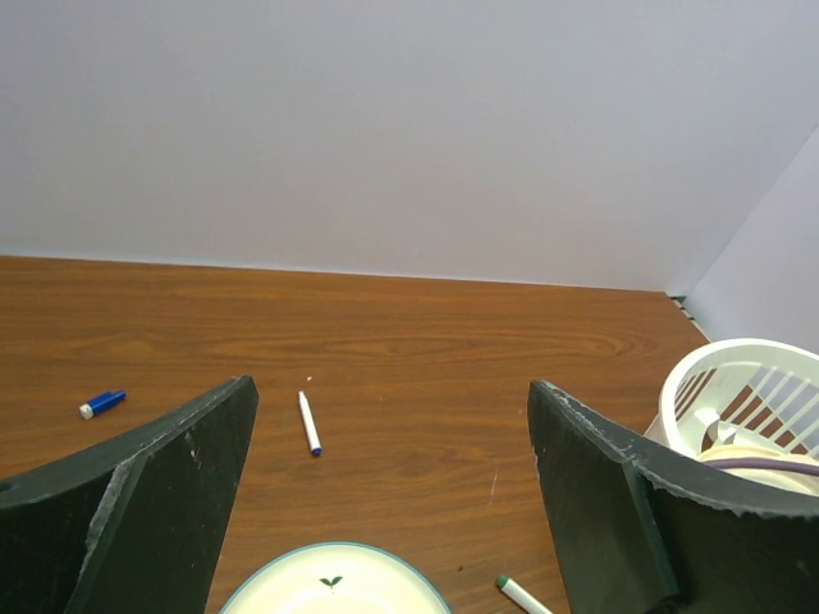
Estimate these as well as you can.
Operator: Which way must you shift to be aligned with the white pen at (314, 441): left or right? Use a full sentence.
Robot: To bring the tool in line with the white pen at (314, 441), nudge it left.
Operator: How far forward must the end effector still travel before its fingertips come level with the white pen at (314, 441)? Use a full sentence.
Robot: Along the gripper's pointing direction, the white pen at (314, 441) lies ahead of the fingertips by 16.5 cm.
